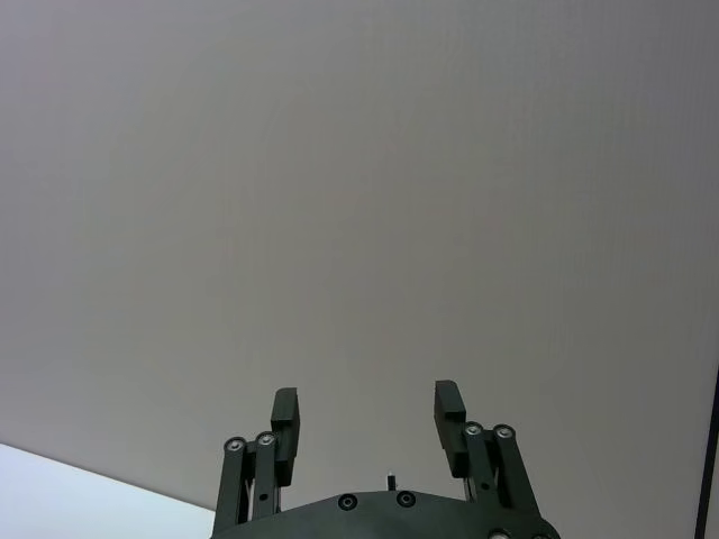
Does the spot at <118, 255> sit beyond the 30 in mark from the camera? no
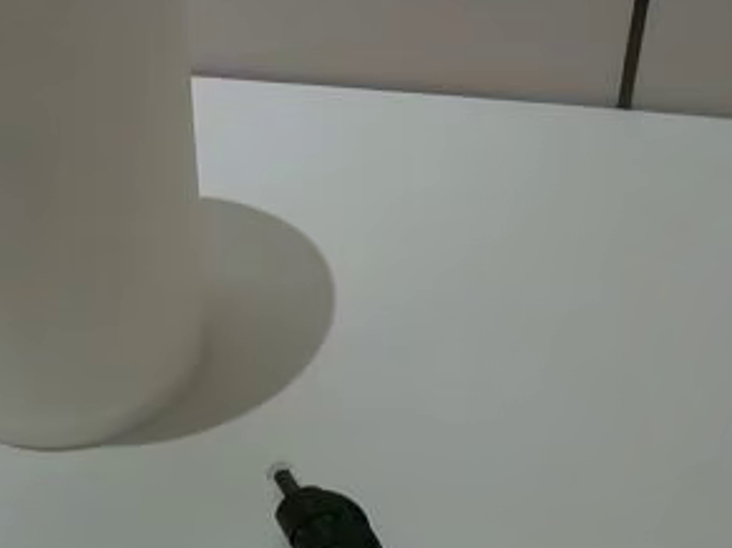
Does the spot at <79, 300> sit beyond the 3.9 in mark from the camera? yes
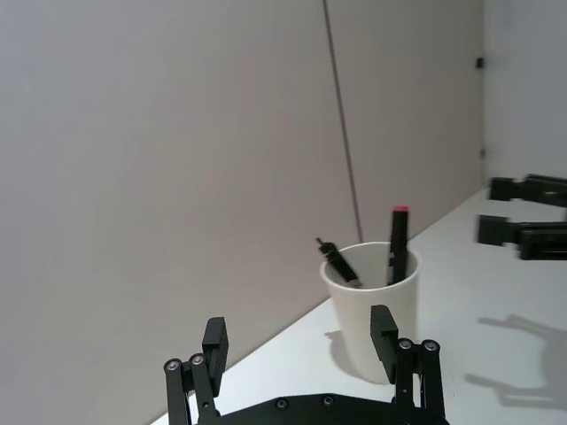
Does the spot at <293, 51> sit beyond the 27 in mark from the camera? no
